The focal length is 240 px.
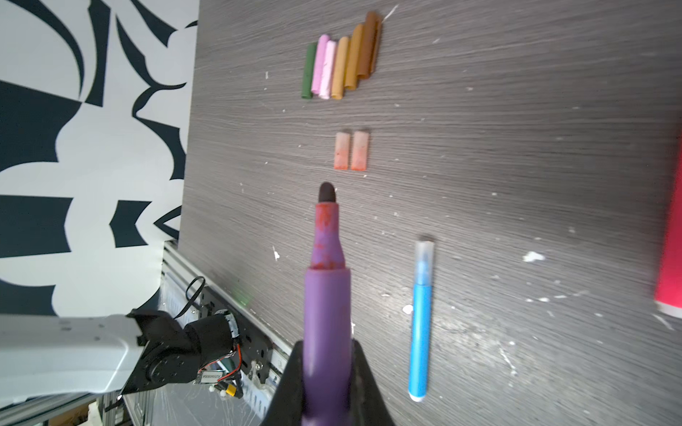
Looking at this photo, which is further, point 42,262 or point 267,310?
point 42,262

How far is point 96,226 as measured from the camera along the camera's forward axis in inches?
19.03

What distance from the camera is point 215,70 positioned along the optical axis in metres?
0.458

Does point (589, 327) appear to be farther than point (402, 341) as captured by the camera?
No

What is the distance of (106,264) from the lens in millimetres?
510

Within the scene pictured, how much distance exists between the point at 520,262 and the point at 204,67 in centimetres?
59.9

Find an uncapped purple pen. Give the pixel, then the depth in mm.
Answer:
(328, 295), 71 mm

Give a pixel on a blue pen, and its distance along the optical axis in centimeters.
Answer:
(419, 317), 21.6 centimeters

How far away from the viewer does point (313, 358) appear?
70mm

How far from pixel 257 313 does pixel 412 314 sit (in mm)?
258

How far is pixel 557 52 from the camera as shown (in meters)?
0.176

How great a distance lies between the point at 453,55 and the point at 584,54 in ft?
0.274

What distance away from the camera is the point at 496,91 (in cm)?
19.6

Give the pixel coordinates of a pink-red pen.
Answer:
(676, 239)

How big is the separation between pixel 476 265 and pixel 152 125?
2.112 ft

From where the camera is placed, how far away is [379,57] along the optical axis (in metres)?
0.254

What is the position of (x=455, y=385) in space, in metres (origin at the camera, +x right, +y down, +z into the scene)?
(0.098, 0.139, 0.213)

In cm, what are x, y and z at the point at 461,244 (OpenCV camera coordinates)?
(10.1, 2.5, 21.1)

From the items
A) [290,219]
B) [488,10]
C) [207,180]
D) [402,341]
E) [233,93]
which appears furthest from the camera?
[207,180]

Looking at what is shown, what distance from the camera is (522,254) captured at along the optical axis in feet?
0.613
